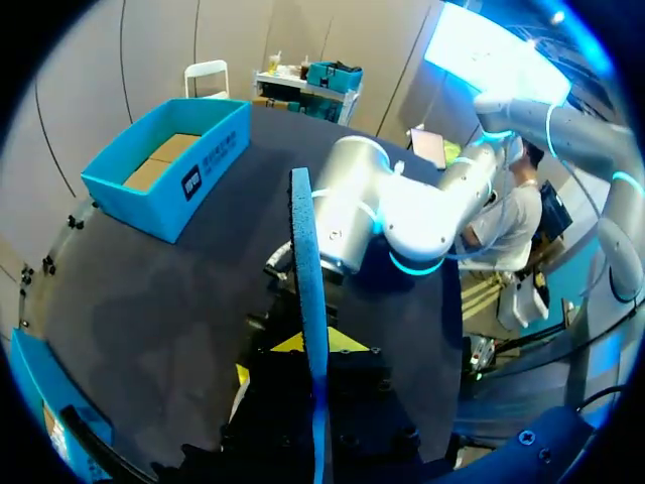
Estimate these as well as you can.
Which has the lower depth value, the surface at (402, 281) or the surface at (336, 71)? the surface at (402, 281)
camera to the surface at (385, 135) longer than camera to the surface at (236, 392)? yes
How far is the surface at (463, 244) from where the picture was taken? 818mm
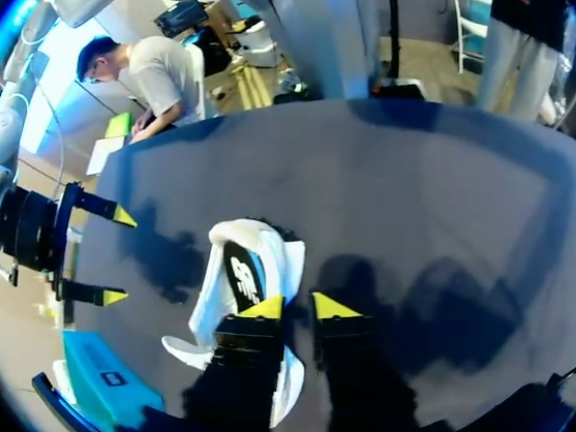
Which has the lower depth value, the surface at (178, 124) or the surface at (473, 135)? the surface at (473, 135)
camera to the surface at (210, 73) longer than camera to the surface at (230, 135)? yes
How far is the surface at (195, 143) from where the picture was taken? 448mm
